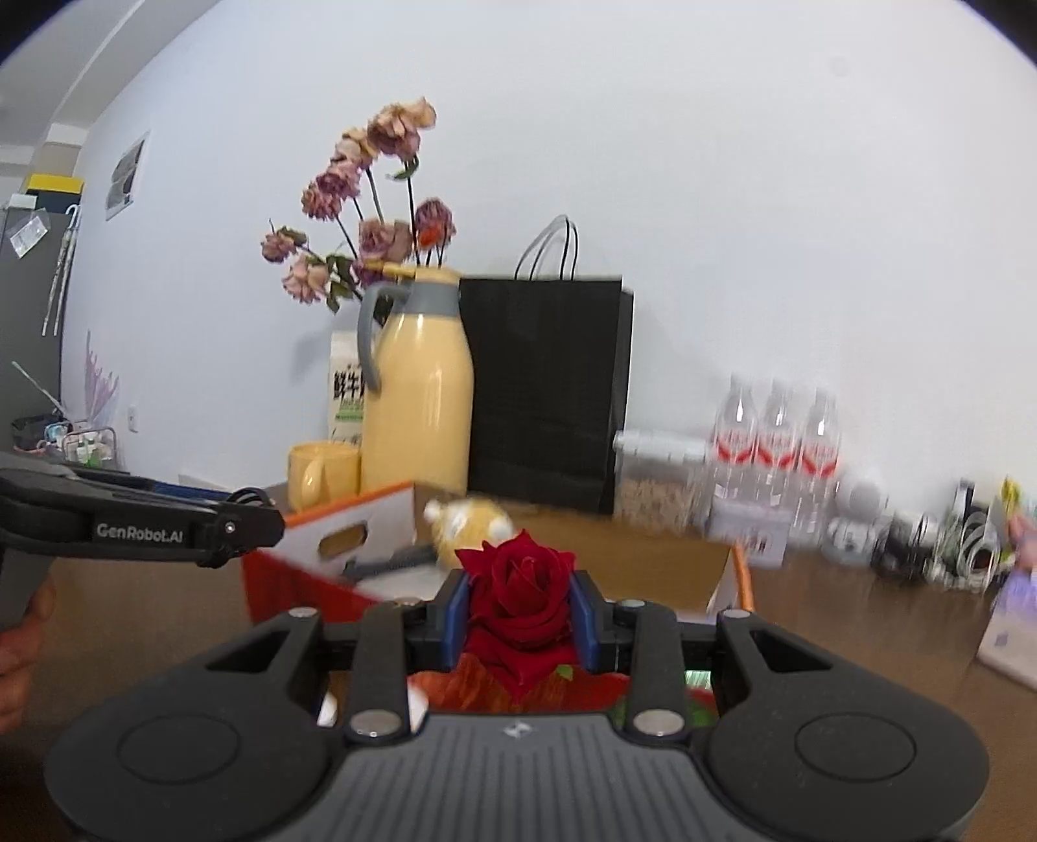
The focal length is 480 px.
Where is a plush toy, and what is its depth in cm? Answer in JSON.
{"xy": [470, 521], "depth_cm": 33.2}
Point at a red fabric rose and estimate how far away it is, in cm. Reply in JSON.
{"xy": [520, 633], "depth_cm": 12.3}
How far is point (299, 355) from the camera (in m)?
0.927
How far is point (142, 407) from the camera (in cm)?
124.2
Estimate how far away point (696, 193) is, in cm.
60.3
